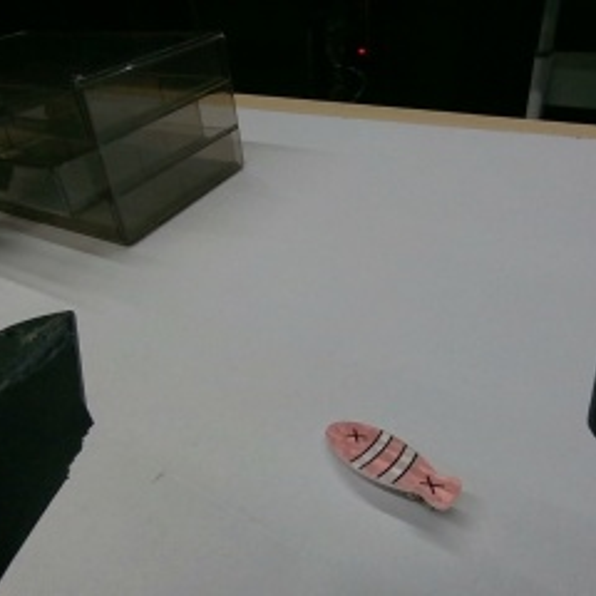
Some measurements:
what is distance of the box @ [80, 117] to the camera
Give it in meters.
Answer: 0.299
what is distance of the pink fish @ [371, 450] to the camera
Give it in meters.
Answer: 0.196
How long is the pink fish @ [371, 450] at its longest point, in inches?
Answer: 2.1
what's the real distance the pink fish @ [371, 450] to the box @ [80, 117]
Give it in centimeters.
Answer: 23.7
